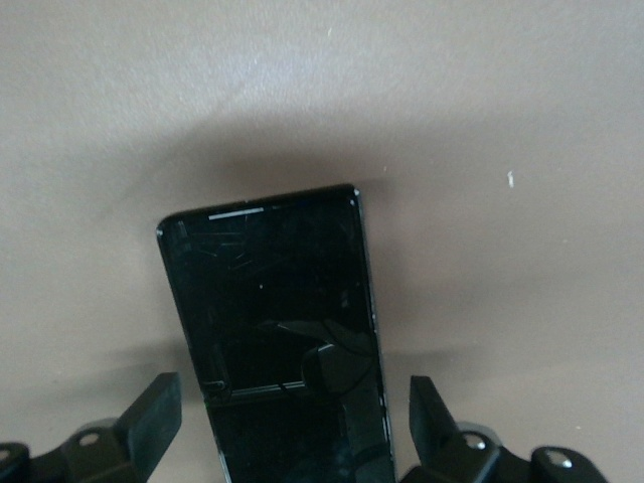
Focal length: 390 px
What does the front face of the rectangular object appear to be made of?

Glossy glass

Can you measure the phone seen at column 277, row 343 to the point at column 501, row 49? In m, please. Format: JSON

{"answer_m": 0.126}

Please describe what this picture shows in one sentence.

A black phone with a reflective screen lies on a plain beige-grey surface, with two black gripper fingers at the lower edge of the view.

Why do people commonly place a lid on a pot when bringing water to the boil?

A lid traps heat and steam, so the water boils sooner.

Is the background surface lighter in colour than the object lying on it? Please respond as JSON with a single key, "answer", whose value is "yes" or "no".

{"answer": "yes"}

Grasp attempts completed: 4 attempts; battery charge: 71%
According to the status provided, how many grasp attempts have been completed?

4 attempts

